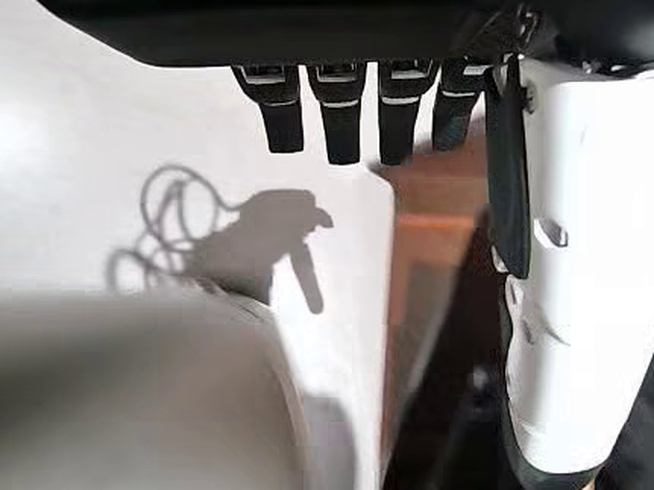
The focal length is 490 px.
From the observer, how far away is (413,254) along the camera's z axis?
64.5cm

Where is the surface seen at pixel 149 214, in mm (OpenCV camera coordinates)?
(-202, -36, 584)

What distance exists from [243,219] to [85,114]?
0.211 m

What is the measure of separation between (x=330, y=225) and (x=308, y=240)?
0.108 feet

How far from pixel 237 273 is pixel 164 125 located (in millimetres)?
195

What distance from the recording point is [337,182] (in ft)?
2.057

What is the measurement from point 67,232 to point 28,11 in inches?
9.87

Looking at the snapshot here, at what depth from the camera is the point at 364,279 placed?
63.1cm

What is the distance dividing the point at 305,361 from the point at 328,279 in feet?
0.329

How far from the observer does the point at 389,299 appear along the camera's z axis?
2.090ft

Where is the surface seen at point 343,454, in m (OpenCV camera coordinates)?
(0.022, 0.248, 0.618)

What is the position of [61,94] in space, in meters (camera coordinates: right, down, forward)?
(-0.296, -0.170, 0.565)

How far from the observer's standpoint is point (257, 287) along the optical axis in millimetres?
606

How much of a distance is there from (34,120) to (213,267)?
0.253 meters

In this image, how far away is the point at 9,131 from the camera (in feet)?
1.823

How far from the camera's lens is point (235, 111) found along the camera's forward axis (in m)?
0.602

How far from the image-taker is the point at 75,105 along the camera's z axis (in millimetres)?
568

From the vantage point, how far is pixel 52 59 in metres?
0.560
